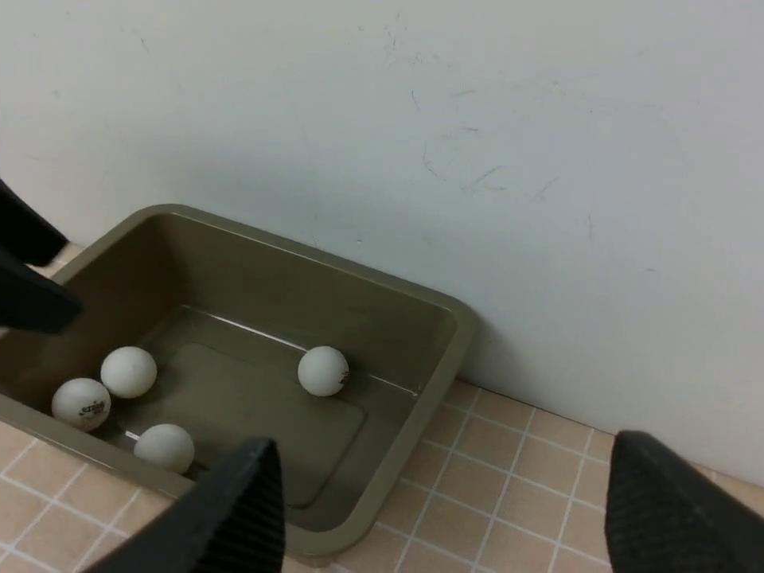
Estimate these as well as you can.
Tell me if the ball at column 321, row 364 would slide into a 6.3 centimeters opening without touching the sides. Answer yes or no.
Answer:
yes
